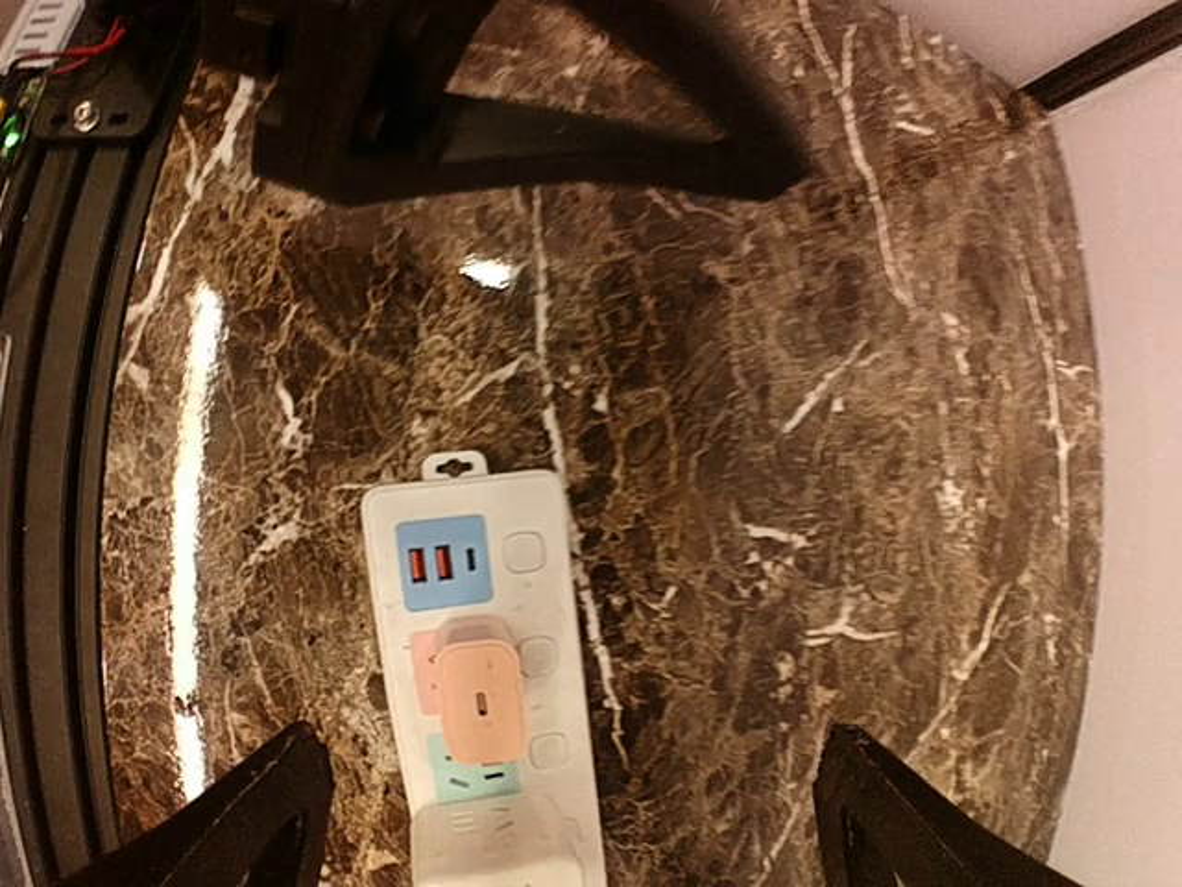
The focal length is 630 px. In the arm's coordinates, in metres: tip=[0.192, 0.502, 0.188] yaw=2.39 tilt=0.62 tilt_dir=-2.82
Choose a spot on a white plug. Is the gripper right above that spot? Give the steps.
White plug: at (490, 841)
Where the gripper would land: (470, 639)
Error right in the image ≈ 0.005 m
Error up in the image ≈ -0.075 m
Image right, in the arm's axes = (cos(yaw), sin(yaw)) = (cos(2.39), sin(2.39)) = (-0.731, 0.683)
Image up, in the arm's axes = (-sin(yaw), cos(yaw)) = (-0.683, -0.731)
Move = error right * image right + error up * image up = 0.005 * (-0.731, 0.683) + (-0.075) * (-0.683, -0.731) = (0.048, 0.058) m
Goal = tip + move = (0.192, 0.502) + (0.048, 0.058) = (0.240, 0.560) m
Length of the move = sqrt(0.048^2 + 0.058^2) = 0.075 m
Lined up (within 0.02 m)? 0.075 >= 0.02, so no
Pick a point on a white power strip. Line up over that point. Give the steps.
White power strip: at (466, 549)
Where the gripper would land: (470, 639)
Error right in the image ≈ 0.005 m
Error up in the image ≈ 0.025 m
Image right, in the arm's axes = (cos(yaw), sin(yaw)) = (cos(2.39), sin(2.39)) = (-0.731, 0.683)
Image up, in the arm's axes = (-sin(yaw), cos(yaw)) = (-0.683, -0.731)
Move = error right * image right + error up * image up = 0.005 * (-0.731, 0.683) + 0.025 * (-0.683, -0.731) = (-0.021, -0.015) m
Goal = tip + move = (0.192, 0.502) + (-0.021, -0.015) = (0.171, 0.487) m
Length of the move = sqrt((-0.021)^2 + (-0.015)^2) = 0.026 m
Lined up to begin with (within 0.02 m)? 0.026 >= 0.02, so no
